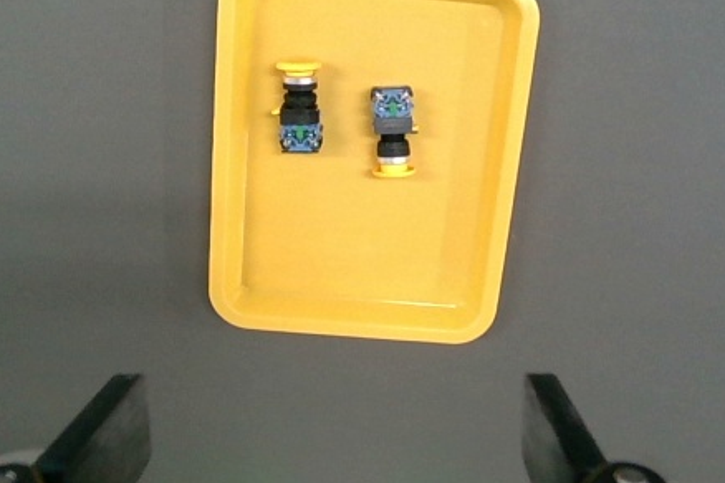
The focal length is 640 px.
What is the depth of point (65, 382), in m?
0.637
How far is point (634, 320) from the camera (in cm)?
62.7
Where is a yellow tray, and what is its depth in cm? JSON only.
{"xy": [325, 247], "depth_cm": 60.5}
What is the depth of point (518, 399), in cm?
64.6
